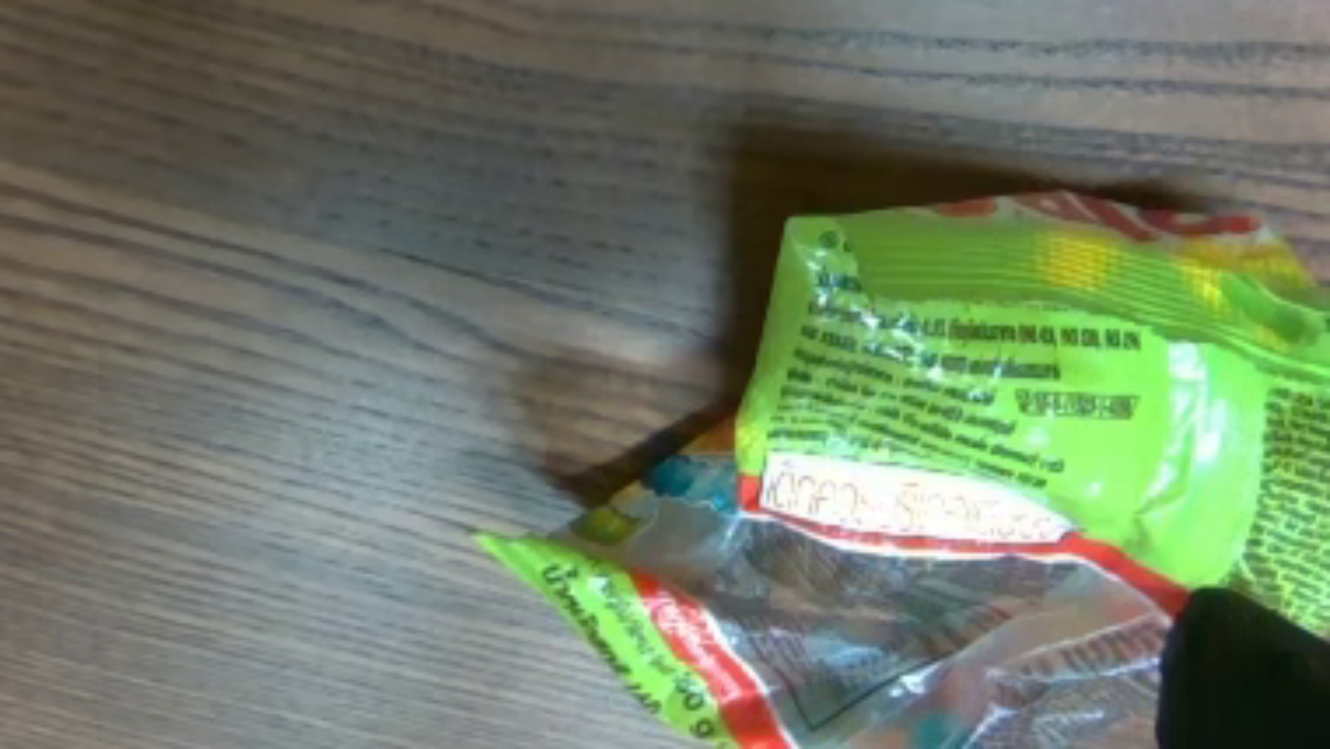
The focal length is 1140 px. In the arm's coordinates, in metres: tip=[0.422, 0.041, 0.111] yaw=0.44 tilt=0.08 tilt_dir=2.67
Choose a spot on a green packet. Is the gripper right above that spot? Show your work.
Green packet: at (1062, 432)
Where the gripper would land: (581, 181)
Gap right in the image: about 0.071 m
Gap up in the image: about -0.018 m
Image right, in the arm's axes = (cos(yaw), sin(yaw)) = (cos(0.44), sin(0.44)) = (0.905, 0.426)
Image up, in the arm's axes = (-sin(yaw), cos(yaw)) = (-0.426, 0.905)
Move = gap right * image right + gap up * image up = 0.071 * (0.905, 0.426) + (-0.018) * (-0.426, 0.905) = (0.072, 0.014) m
Goal = tip + move = (0.422, 0.041) + (0.072, 0.014) = (0.494, 0.055) m
Length of the move = sqrt(0.072^2 + 0.014^2) = 0.073 m
Lined up (within 0.02 m)? 0.073 >= 0.02, so no
